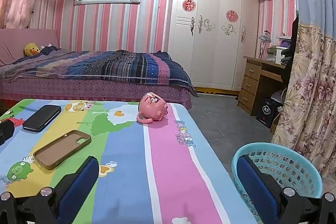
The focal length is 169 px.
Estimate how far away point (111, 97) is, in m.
1.241
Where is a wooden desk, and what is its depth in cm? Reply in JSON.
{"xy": [257, 83], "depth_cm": 189.9}
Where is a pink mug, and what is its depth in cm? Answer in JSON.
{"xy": [154, 108], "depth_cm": 49.9}
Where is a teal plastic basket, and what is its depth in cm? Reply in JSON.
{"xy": [284, 168], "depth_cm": 38.3}
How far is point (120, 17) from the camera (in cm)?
274.7
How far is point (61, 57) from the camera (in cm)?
178.5
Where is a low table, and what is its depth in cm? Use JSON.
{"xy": [175, 182], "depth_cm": 29.5}
